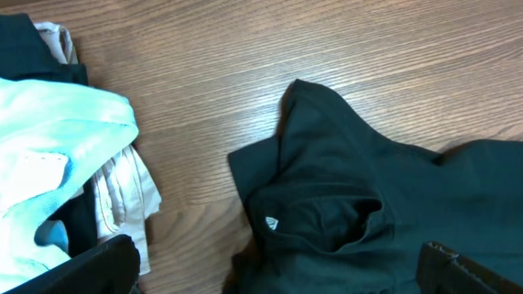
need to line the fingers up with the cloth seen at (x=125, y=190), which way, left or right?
left

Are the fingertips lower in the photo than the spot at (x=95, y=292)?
no

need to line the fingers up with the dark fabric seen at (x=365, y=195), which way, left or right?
right

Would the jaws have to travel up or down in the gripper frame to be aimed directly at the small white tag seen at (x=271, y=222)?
down

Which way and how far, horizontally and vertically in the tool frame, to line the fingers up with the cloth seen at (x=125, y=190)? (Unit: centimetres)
15.1 centimetres left / 9.6 centimetres down

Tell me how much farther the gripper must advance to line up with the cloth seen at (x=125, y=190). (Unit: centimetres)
approximately 17.3 centimetres

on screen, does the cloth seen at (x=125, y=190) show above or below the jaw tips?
above

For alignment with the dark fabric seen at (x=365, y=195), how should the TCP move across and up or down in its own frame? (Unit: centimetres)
9.1 centimetres right / 11.1 centimetres down

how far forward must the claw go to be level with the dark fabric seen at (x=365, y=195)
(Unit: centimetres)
approximately 18.6 centimetres

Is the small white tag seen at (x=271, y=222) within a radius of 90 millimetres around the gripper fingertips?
no

